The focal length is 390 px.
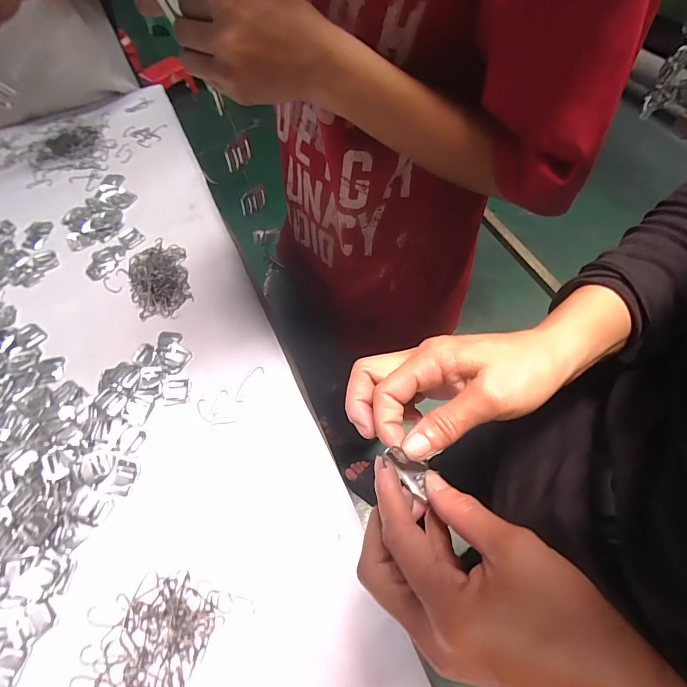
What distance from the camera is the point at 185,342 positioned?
500 millimetres

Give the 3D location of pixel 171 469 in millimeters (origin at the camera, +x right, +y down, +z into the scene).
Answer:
(-185, 136, 422)

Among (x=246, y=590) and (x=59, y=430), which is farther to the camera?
(x=59, y=430)

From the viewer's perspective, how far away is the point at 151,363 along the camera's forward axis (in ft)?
1.575

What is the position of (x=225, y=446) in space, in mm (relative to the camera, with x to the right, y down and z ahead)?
(-130, 114, 431)

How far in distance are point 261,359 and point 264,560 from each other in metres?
0.216

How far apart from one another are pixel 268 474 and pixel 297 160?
346mm

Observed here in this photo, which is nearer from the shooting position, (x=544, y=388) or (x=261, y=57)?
(x=544, y=388)

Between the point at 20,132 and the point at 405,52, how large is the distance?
80.9 centimetres

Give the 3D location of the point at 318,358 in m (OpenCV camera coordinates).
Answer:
(-0.047, 0.029, 0.725)

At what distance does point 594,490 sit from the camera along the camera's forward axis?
0.265 meters

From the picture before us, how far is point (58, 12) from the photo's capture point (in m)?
0.613

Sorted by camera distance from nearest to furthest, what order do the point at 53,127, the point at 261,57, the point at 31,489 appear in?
the point at 261,57
the point at 31,489
the point at 53,127

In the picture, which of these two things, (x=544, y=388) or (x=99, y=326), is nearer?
(x=544, y=388)

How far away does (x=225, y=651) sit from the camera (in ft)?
1.107

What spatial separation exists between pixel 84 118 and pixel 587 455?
0.960 meters

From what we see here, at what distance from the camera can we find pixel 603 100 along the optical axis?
0.249m

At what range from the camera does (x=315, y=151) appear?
40.4cm

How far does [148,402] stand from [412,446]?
1.175 feet

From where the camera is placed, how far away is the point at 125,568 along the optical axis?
1.226 ft

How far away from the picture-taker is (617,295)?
241 millimetres

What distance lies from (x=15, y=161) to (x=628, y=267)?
3.033 feet

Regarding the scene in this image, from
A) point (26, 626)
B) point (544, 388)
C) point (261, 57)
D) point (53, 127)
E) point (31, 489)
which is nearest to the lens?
point (544, 388)
